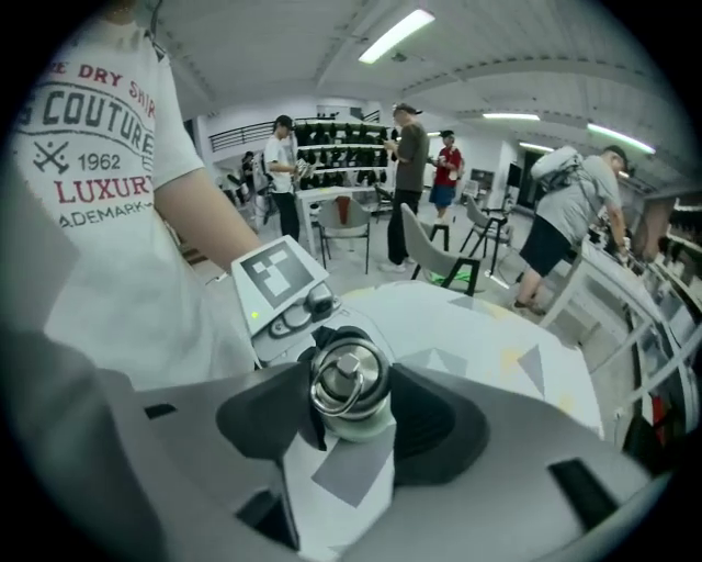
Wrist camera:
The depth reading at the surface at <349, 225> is 1.29 m.
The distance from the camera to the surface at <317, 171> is 2.45 m.
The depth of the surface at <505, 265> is 1.79 m.
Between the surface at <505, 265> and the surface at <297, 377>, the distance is 2.72 m.
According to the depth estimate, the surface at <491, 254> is 2.03 m from the camera.
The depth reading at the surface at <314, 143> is 2.19 m.
